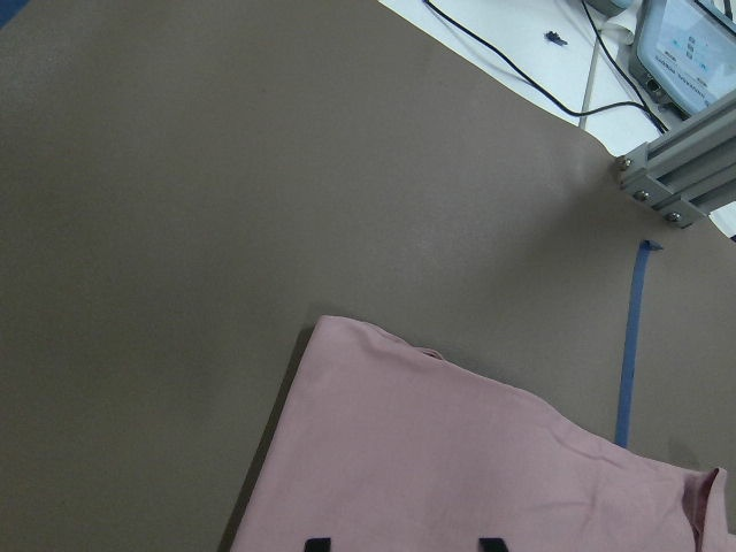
point column 161, row 301 compared to point column 487, row 308, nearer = point column 161, row 301
depth to point column 653, row 350 = 357mm
camera depth of point column 688, row 222 = 399mm
straight-line distance point column 161, row 301 to point column 338, row 428 = 100mm
